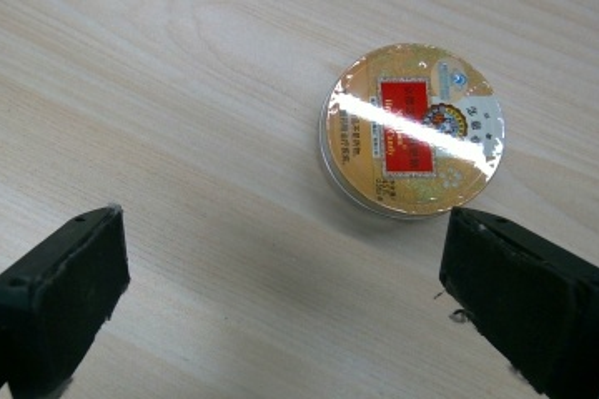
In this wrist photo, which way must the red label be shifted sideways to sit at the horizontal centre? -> left
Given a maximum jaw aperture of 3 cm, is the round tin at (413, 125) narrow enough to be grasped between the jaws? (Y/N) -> N
